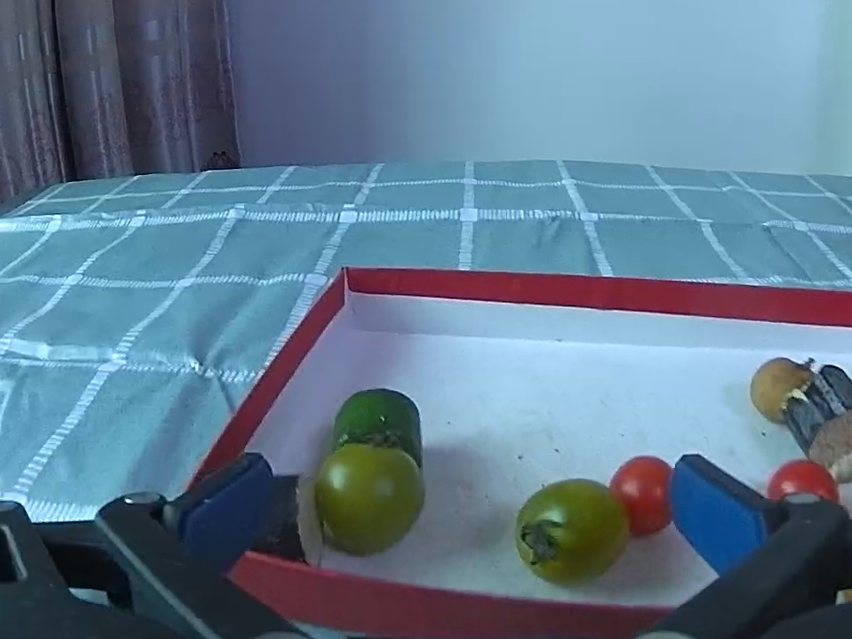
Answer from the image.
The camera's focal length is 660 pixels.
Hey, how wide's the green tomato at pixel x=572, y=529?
3.2 cm.
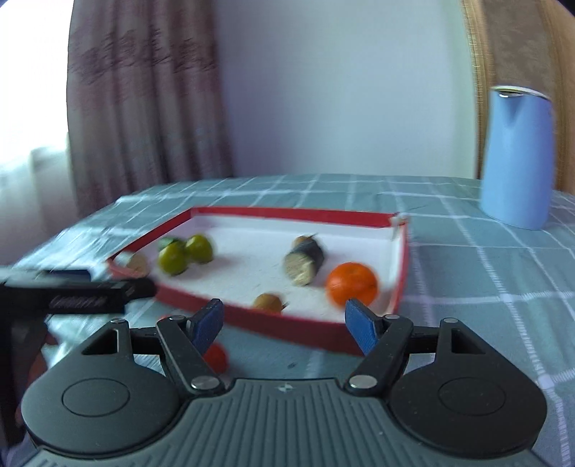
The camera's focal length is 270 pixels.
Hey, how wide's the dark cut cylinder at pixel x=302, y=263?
4.2 cm.
